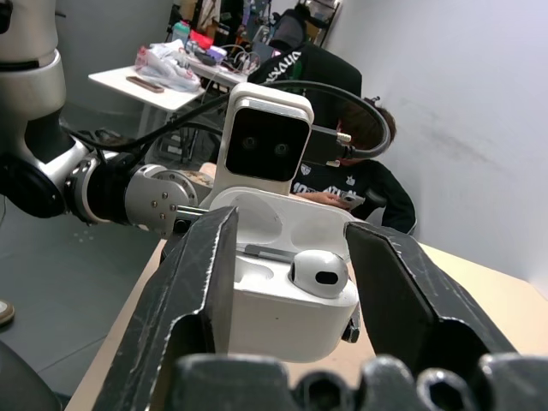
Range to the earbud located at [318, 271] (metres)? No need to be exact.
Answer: About 0.11 metres
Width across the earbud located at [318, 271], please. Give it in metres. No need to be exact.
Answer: About 0.02 metres
